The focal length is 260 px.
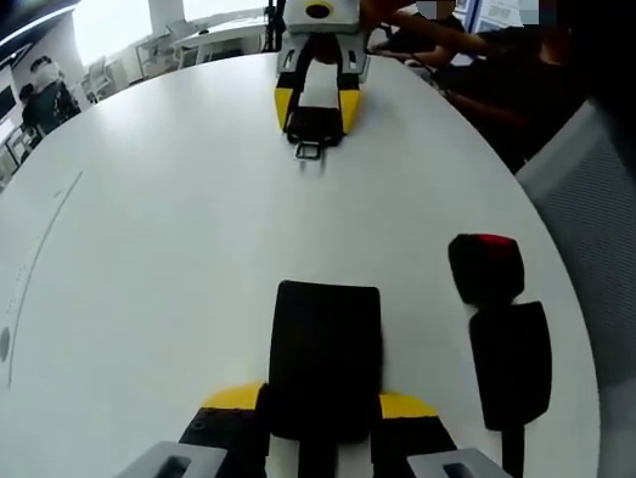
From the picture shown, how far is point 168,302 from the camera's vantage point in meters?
0.144

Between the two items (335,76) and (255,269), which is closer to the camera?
(255,269)

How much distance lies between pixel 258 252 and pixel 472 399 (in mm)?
172

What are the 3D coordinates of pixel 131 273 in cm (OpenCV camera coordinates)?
(-13.8, 2.1, 15.4)

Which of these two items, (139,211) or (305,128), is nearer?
(139,211)

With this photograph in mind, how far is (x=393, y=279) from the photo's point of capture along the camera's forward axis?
0.534 ft

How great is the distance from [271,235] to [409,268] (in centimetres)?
9.8

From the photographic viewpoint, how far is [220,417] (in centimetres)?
6.9

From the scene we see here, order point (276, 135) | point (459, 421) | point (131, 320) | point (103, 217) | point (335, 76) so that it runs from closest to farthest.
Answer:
point (459, 421), point (131, 320), point (103, 217), point (276, 135), point (335, 76)

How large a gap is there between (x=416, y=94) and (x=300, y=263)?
1.236 ft

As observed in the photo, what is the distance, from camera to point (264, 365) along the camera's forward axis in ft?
0.416

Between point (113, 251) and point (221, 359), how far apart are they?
13.5 cm

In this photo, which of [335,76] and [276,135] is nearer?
[276,135]

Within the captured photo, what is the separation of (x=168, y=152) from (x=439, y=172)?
28.6cm

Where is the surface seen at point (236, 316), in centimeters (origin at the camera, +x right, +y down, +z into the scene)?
(-4.8, 4.5, 14.2)

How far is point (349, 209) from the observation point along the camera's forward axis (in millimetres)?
195

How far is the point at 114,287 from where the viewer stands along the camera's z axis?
0.478ft

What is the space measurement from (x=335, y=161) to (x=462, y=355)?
189mm

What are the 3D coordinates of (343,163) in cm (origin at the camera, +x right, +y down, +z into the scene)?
(2.3, -6.9, 22.8)

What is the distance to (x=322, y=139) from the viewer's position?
9.18 inches

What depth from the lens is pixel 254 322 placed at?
5.55 inches

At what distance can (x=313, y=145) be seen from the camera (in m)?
0.236

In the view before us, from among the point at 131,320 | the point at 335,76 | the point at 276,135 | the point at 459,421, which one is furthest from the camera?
the point at 335,76
